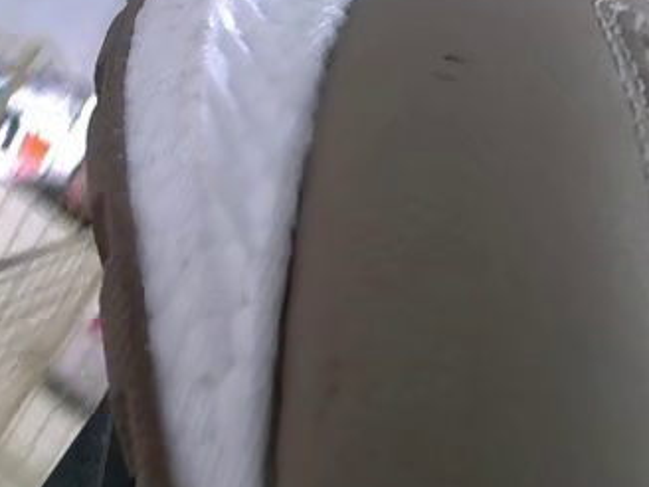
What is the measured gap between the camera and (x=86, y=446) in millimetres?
71

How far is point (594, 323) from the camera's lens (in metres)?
0.062

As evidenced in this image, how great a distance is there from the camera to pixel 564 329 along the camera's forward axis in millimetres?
61

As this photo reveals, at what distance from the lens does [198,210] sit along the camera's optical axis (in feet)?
0.210

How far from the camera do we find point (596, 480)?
57mm

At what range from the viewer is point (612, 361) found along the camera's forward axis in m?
0.061

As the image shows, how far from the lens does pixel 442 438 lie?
0.192ft

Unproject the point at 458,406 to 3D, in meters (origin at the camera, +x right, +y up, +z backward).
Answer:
(0.010, -0.012, -0.059)

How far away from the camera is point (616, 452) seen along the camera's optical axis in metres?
0.058

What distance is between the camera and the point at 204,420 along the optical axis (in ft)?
0.199
